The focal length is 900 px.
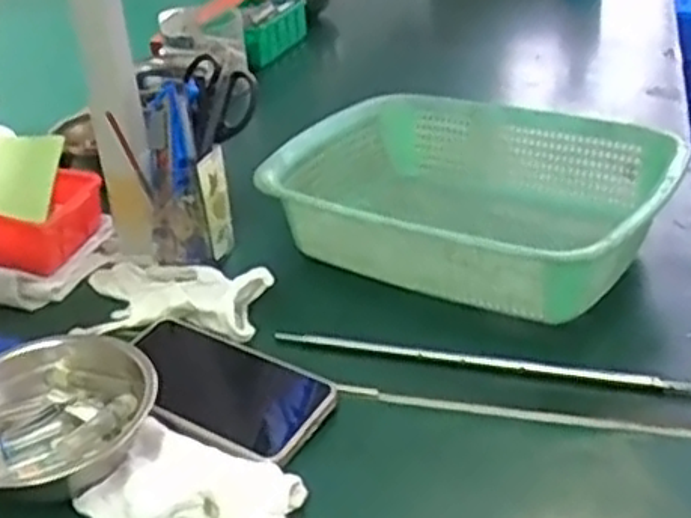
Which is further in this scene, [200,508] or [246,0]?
[246,0]

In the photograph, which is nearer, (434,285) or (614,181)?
(434,285)

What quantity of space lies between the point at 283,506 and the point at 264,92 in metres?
0.687

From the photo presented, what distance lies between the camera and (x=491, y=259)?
590mm

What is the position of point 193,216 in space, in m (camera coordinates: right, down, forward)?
(-0.117, -0.033, 0.686)

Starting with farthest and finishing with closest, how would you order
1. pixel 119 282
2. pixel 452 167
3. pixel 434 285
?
pixel 452 167 → pixel 119 282 → pixel 434 285

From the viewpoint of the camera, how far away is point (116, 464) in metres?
0.524

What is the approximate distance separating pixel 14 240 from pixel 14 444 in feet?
0.729

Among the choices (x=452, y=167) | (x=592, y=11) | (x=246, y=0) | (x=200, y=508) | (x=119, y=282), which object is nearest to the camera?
(x=200, y=508)

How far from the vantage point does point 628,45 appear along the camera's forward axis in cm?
122.8

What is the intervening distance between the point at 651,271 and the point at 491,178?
0.155 metres

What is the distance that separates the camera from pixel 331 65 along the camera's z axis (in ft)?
4.200

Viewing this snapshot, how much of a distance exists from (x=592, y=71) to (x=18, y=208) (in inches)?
33.39

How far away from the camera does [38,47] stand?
3.413ft

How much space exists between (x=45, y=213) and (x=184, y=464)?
1.051 feet

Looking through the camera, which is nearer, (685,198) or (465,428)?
(465,428)

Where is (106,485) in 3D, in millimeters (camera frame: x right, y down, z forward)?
(-136, 129, 505)

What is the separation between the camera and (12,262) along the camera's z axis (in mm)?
713

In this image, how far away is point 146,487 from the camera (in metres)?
0.502

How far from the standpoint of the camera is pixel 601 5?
4.194 feet

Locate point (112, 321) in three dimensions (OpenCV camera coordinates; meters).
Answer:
(-0.171, 0.046, 0.653)

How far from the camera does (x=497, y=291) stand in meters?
0.606

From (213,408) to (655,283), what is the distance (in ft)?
1.578
